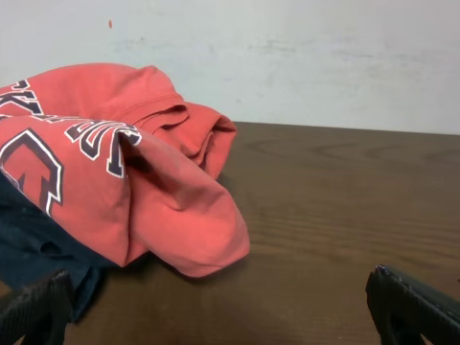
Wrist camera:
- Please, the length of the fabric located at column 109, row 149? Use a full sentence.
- The length of the fabric located at column 109, row 149 is about 25.5 centimeters.
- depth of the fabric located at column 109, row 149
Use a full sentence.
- The fabric located at column 109, row 149 sits 19.1 centimeters from the camera.
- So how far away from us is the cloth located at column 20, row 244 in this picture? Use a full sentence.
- In camera coordinates, the cloth located at column 20, row 244 has a depth of 25.7 centimeters.
